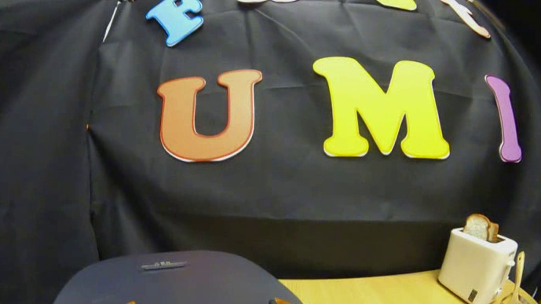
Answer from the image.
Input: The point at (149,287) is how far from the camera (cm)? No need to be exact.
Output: 18
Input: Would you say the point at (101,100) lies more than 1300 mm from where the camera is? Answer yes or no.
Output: no
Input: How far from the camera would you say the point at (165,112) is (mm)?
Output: 715
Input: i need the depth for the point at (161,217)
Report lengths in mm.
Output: 629
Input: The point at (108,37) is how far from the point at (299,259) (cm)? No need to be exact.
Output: 119
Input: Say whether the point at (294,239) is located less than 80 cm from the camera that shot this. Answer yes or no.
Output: yes
